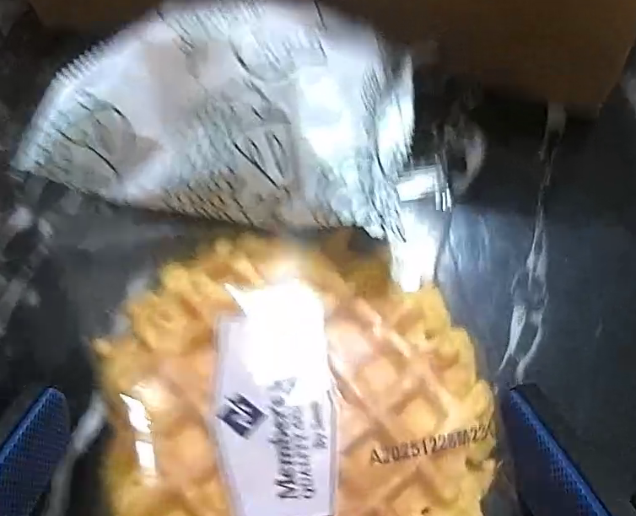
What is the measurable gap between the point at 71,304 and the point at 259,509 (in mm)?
85

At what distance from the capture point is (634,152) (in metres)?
0.15

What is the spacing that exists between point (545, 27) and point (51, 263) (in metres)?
0.16

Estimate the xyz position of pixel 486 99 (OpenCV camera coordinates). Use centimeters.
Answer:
(5.7, -5.2, 16.3)

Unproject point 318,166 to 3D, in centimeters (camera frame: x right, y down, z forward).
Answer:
(0.0, -1.8, 10.0)

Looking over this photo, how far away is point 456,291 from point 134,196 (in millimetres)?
85

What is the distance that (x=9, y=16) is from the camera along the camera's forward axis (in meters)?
0.20

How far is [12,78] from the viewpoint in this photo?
18.2 cm

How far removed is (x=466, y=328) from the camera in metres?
0.13

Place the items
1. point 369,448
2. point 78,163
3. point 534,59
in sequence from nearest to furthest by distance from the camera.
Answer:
point 369,448 → point 78,163 → point 534,59

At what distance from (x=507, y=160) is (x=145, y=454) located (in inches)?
5.10

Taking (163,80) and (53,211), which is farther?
(53,211)

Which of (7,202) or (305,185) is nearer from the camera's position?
(305,185)

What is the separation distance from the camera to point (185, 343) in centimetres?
10.1

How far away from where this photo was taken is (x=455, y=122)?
0.16m

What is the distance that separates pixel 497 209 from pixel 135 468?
0.12 meters

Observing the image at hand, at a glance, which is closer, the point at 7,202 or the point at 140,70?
the point at 140,70

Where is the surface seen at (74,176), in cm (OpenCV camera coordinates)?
(-5.8, -1.9, 11.3)

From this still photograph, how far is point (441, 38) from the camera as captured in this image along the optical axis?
14.2cm

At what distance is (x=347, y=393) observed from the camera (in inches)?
3.75

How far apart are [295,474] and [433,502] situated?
26 millimetres

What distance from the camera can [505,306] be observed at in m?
0.13

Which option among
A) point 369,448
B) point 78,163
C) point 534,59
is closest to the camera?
point 369,448
